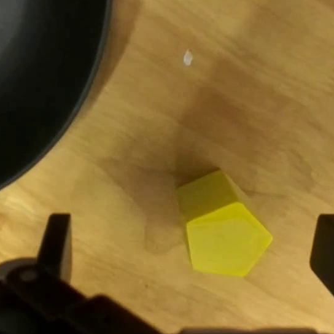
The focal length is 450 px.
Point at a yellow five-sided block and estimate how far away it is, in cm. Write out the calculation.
Position in the image: (228, 240)
Opposite edges: (186, 183), (247, 274)
Size in the image = √((247 − 186)² + (274 − 183)²) = 110 px
Real size ≈ 5.2 cm
Distance from the camera = focal length × real size ÷ size in the image = 450 × 5.2 ÷ 110 = 21.3 cm
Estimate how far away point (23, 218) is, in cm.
24.5
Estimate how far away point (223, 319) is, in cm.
27.0
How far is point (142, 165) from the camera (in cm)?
23.2
